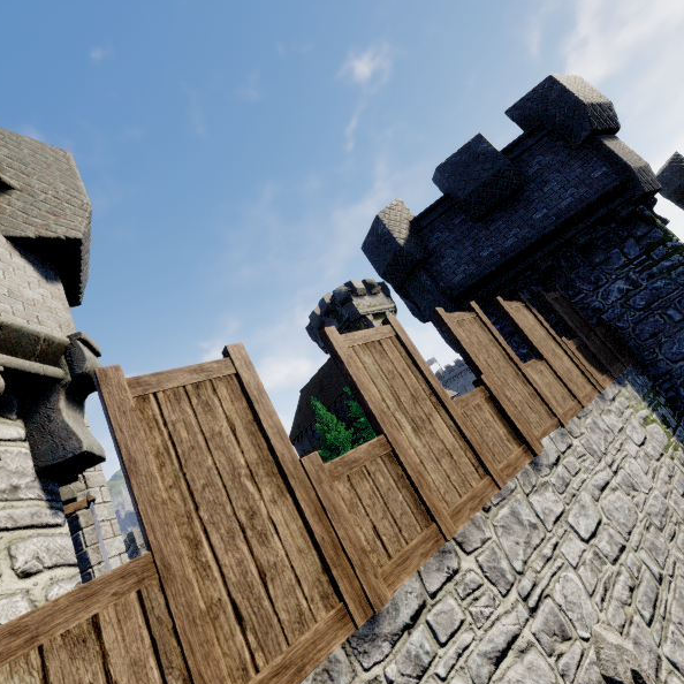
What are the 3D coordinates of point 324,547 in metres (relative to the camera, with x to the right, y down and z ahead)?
(-0.12, 1.41, 2.51)

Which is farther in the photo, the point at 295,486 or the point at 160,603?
the point at 295,486

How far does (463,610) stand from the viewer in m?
2.84

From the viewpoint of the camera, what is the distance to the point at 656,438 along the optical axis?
6621 mm

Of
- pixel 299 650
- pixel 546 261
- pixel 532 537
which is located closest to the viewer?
pixel 299 650

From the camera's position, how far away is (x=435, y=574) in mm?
2897

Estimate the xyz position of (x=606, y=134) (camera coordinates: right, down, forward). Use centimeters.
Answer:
(646, -508, 922)

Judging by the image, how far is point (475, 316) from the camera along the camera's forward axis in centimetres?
571

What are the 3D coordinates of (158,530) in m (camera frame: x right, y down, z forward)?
(-1.06, 1.09, 2.09)

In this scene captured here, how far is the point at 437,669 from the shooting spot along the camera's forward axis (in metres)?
2.49

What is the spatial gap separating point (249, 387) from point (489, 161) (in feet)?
30.3

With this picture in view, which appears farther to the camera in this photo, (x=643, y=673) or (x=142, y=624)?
(x=643, y=673)

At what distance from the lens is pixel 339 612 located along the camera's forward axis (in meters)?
2.36

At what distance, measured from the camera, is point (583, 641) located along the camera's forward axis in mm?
3246

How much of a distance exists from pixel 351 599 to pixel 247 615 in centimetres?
69

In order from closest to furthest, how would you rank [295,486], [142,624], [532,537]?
[142,624] → [295,486] → [532,537]

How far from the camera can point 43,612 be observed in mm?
1699

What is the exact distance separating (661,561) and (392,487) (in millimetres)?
3987

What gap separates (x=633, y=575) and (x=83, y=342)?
6.73m

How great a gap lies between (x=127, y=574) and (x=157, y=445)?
0.73 m

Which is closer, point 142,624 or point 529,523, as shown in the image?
point 142,624

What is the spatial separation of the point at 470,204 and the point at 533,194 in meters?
1.55

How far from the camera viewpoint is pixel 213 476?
2.46 m
